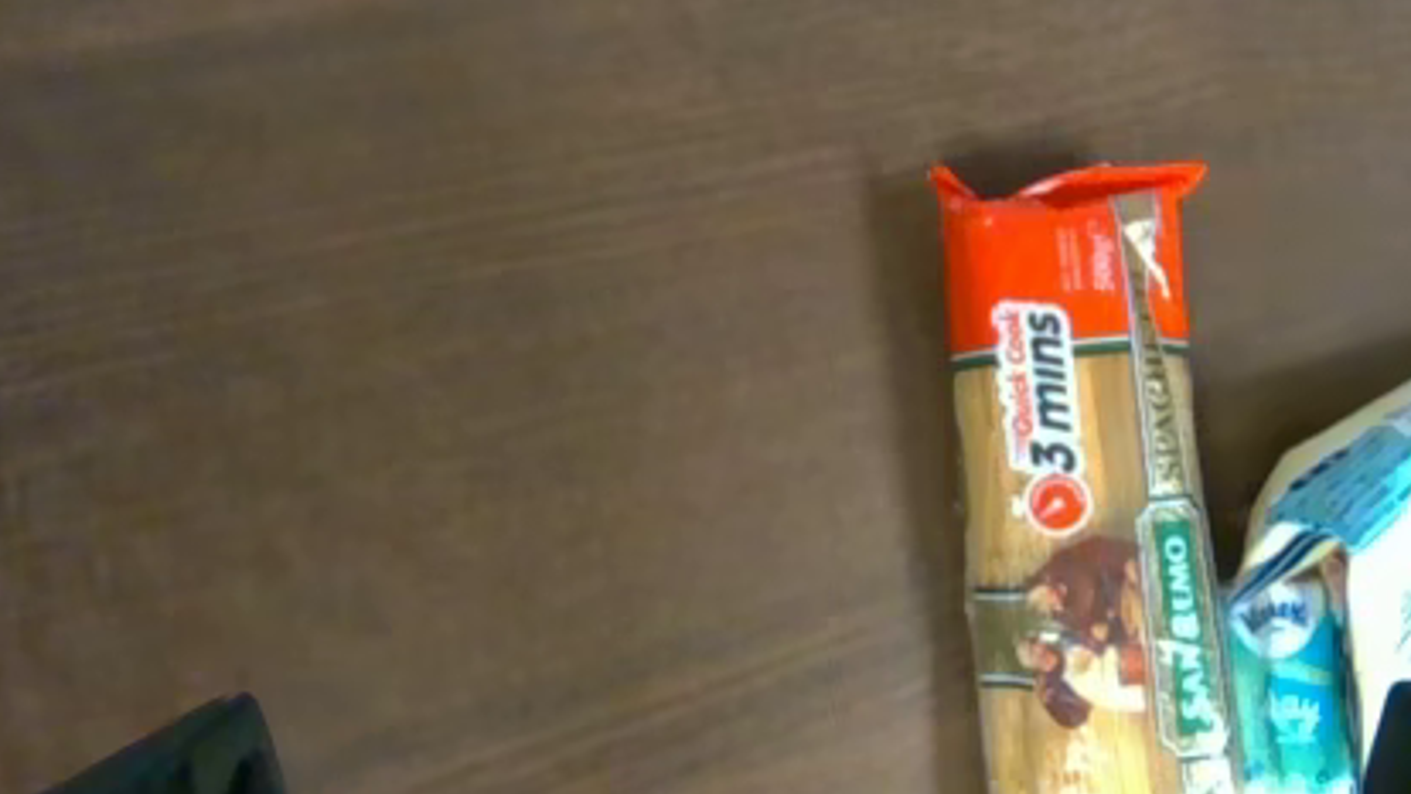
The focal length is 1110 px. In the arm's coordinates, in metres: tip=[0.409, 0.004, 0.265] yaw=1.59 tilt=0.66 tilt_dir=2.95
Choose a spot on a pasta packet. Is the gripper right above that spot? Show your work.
Pasta packet: pixel (1088, 560)
Spot straight below the gripper: (687, 613)
Error right in the image ≈ 0.125 m
Error up in the image ≈ 0.019 m
Image right, in the arm's axes = (cos(yaw), sin(yaw)) = (cos(1.59), sin(1.59)) = (-0.019, 1.000)
Image up, in the arm's axes = (-sin(yaw), cos(yaw)) = (-1.000, -0.019)
Move = error right × image right + error up × image up = 0.125 × (-0.019, 1.000) + 0.019 × (-1.000, -0.019) = (-0.021, 0.125) m
Target = tip + move = (0.409, 0.004) + (-0.021, 0.125) = (0.388, 0.129) m
Length of the move = √((-0.021)² + 0.125²) = 0.127 m
Lined up (within 0.02 m)? 0.127 ≥ 0.02, so no
